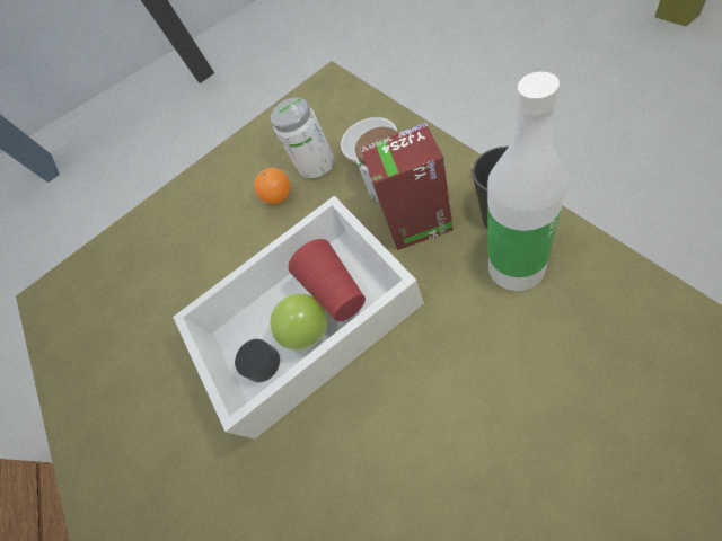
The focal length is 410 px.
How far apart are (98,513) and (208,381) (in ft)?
0.839

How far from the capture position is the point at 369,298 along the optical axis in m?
0.611

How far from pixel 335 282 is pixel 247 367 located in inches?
7.05

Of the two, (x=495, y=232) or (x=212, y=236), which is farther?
(x=212, y=236)

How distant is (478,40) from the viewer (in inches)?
80.40

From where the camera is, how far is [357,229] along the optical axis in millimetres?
587

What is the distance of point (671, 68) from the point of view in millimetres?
1647

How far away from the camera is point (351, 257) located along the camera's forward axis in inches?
25.76

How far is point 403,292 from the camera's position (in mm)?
526

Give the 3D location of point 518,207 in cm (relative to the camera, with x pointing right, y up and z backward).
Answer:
(15.6, 6.2, -40.4)

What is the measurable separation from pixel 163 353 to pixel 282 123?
16.60 inches

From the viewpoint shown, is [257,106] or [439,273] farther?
[257,106]

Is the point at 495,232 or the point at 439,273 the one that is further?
the point at 439,273

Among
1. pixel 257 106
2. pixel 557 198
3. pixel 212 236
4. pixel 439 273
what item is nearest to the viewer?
pixel 557 198

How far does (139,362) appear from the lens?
0.672 metres

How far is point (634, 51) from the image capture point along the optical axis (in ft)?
5.710

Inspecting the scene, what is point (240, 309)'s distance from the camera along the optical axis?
0.659 m

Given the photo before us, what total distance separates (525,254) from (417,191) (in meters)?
0.156

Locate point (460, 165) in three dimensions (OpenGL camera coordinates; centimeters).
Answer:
(16.8, 17.8, -68.8)

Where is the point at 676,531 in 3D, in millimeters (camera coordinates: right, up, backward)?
(310, -257, -402)

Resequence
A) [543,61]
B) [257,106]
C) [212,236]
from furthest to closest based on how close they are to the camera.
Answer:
[257,106] → [543,61] → [212,236]

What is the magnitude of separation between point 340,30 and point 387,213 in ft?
7.511

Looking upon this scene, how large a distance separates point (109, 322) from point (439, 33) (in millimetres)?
2138
